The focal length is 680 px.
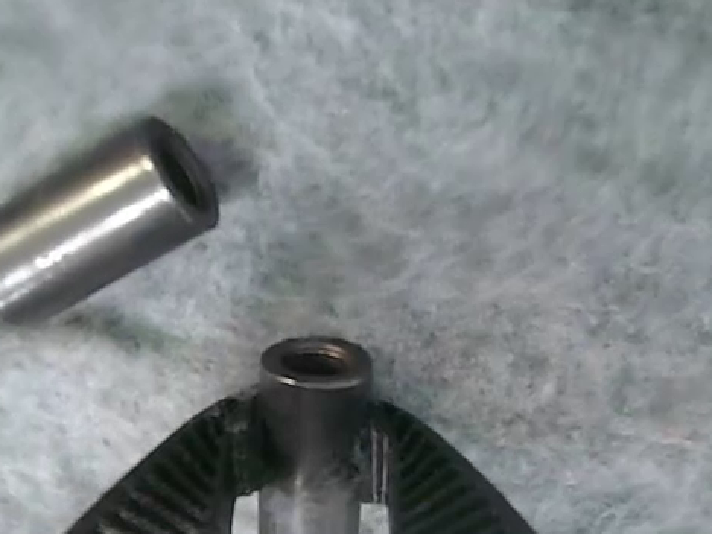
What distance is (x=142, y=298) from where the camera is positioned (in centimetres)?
11.4

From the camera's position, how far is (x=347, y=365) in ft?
0.357

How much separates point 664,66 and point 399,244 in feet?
0.151

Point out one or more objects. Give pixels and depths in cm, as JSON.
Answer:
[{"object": "short dark sleeve", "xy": [312, 378], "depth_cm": 10.3}, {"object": "grey carpet", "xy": [589, 165], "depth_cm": 10.5}]

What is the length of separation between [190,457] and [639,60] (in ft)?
0.284

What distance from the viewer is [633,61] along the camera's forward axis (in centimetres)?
10.0

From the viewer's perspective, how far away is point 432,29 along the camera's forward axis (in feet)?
0.328

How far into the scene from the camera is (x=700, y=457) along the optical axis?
11.9cm

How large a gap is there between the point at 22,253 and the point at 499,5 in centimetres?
7.5

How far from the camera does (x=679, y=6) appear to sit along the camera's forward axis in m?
0.098

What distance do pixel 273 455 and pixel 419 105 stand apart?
0.192ft

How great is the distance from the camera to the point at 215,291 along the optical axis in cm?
11.3

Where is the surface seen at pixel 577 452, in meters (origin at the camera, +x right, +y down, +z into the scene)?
(0.039, 0.033, 0.120)

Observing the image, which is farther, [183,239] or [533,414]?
[533,414]

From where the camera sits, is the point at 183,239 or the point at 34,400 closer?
the point at 183,239

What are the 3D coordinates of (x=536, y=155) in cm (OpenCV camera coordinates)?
(2.7, -1.7, 10.5)

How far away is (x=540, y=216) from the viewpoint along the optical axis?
0.354 feet
